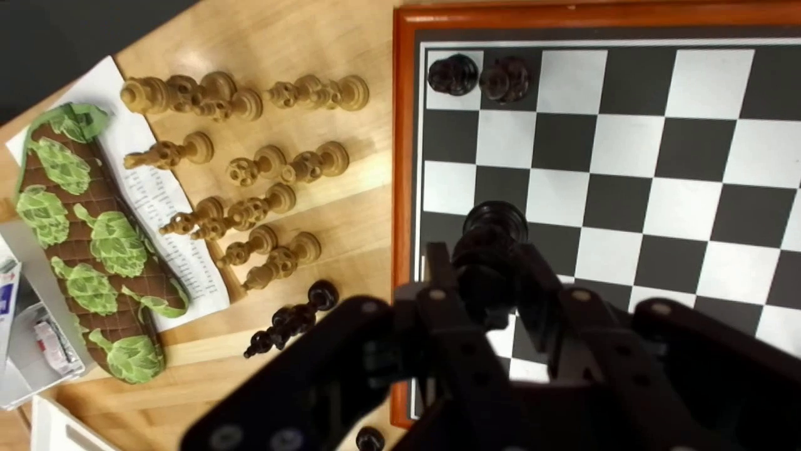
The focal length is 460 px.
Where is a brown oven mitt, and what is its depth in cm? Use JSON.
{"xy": [91, 244], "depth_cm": 50.7}
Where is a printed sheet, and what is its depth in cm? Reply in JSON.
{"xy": [159, 194], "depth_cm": 47.7}
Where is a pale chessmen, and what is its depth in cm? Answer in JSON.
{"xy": [247, 212], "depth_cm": 38.1}
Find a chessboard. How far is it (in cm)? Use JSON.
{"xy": [631, 251], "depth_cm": 32.9}
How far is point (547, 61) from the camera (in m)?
0.31
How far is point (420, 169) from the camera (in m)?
0.36
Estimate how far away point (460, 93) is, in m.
0.32
